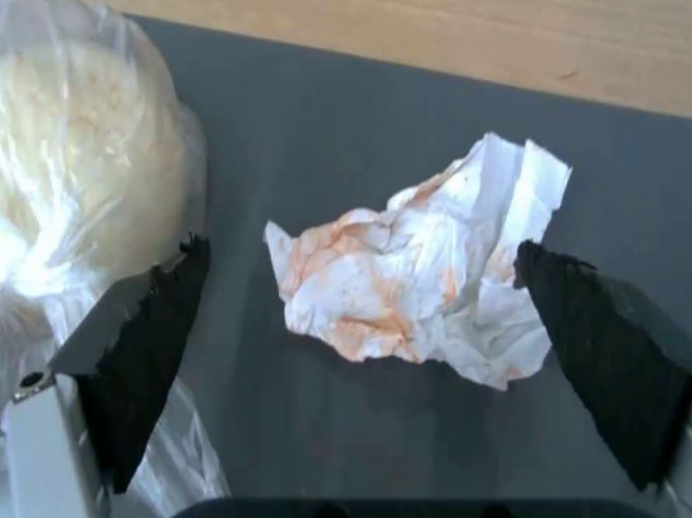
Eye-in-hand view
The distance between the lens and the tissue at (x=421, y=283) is 13.3 cm.
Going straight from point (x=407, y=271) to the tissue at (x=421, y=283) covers 0.6 cm.
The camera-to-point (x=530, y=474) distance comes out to 12.8 cm.
